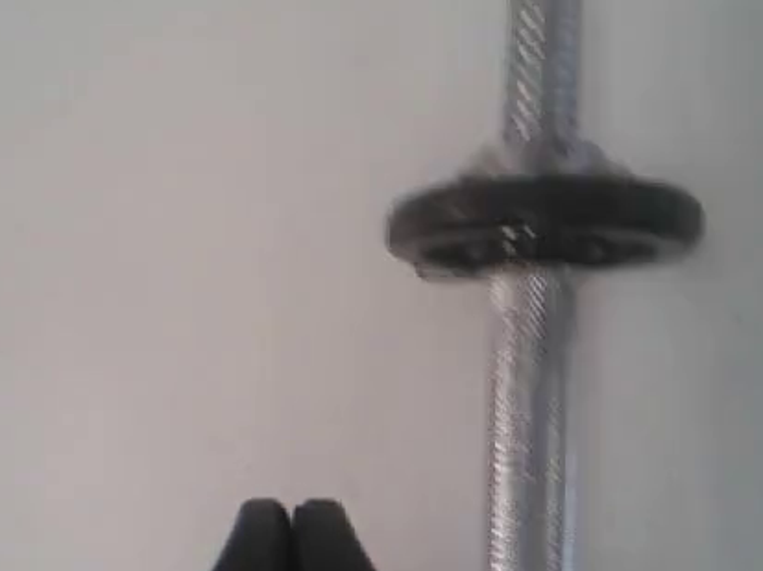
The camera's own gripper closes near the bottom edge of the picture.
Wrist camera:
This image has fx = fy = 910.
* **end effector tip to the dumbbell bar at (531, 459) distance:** 17.7 centimeters
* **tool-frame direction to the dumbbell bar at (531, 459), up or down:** down
